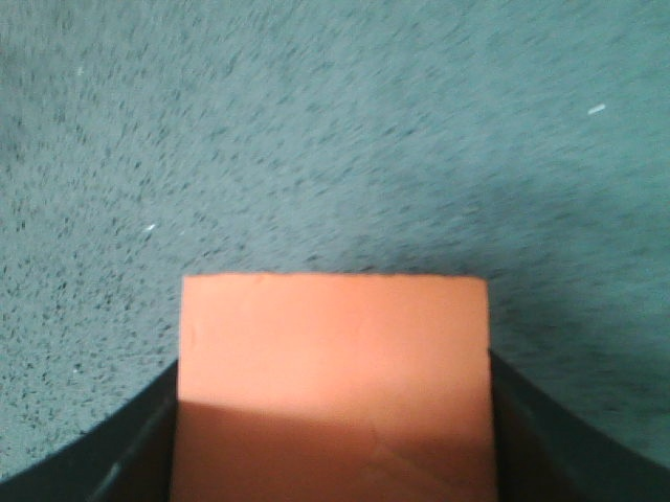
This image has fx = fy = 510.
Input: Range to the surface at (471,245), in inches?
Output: 8.4 in
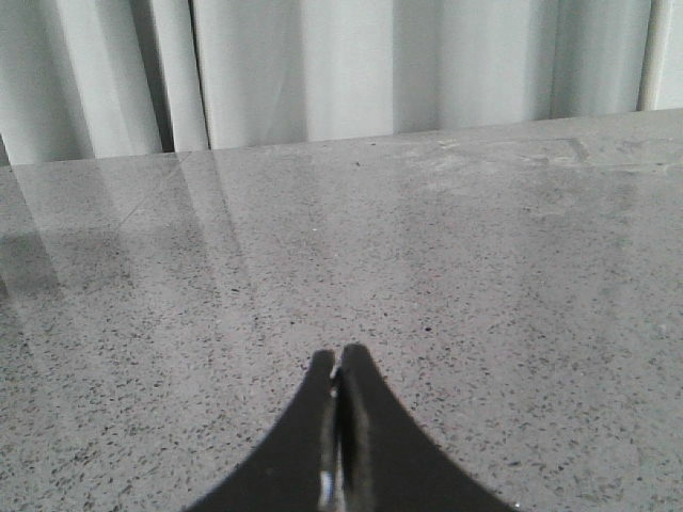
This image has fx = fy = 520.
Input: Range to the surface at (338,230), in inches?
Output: 15.9 in
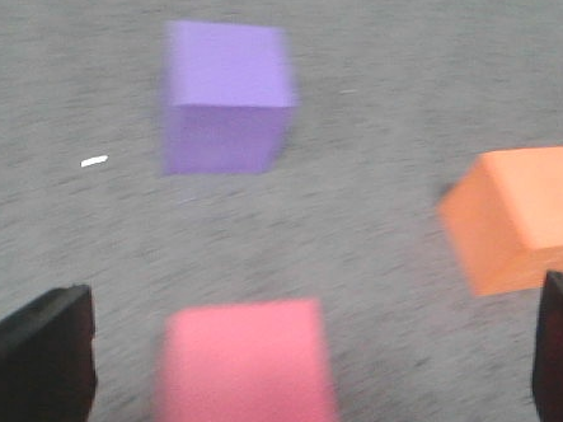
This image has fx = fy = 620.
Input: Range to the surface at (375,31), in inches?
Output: 18.7 in
